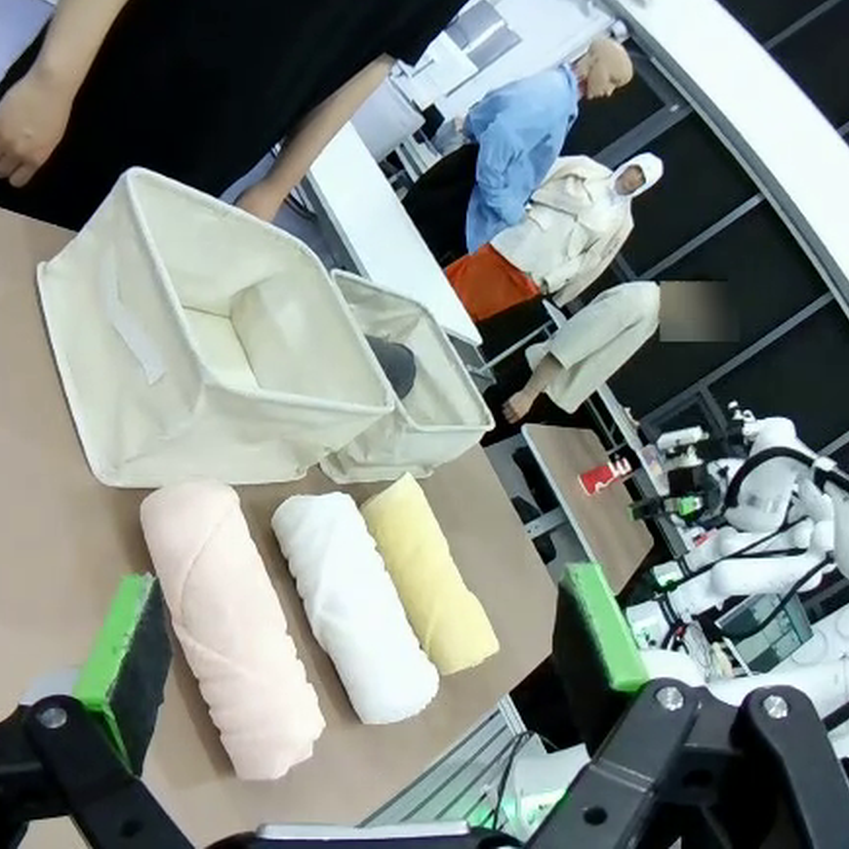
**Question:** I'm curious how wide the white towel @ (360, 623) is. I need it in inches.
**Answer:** 3.2 in

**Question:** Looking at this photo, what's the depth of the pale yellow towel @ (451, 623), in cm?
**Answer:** 69.5 cm

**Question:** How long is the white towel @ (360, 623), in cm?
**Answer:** 21.3 cm

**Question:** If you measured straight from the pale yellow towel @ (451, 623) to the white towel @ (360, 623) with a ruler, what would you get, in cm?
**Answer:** 16.3 cm

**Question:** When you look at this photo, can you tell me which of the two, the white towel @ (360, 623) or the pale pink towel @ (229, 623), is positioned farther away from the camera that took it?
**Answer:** the white towel

